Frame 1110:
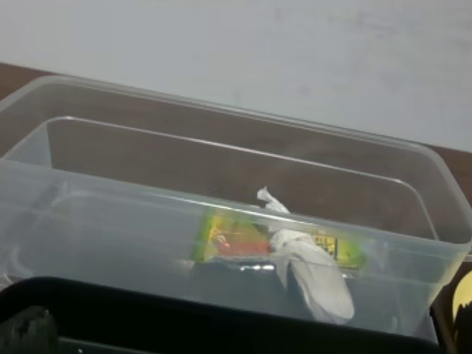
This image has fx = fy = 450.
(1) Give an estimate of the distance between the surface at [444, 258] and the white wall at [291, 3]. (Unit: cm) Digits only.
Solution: 39.4
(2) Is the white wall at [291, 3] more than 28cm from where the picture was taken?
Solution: Yes.
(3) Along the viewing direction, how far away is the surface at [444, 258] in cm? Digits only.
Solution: 24.4
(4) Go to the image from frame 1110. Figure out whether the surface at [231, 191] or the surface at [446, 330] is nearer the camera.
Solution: surface at [446, 330]
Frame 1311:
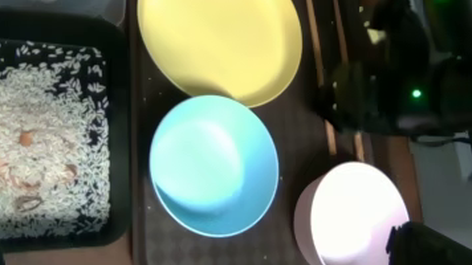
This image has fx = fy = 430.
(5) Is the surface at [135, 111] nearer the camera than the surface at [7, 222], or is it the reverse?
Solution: surface at [7, 222]
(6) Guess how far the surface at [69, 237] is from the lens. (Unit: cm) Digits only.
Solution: 34.4
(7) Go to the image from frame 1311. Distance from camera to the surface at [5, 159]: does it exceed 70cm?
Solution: No.
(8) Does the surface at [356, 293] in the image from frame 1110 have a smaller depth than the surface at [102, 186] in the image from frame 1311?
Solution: Yes.
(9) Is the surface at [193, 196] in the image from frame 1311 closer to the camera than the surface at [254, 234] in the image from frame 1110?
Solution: No.
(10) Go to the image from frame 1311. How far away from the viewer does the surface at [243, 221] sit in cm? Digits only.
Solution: 37.8
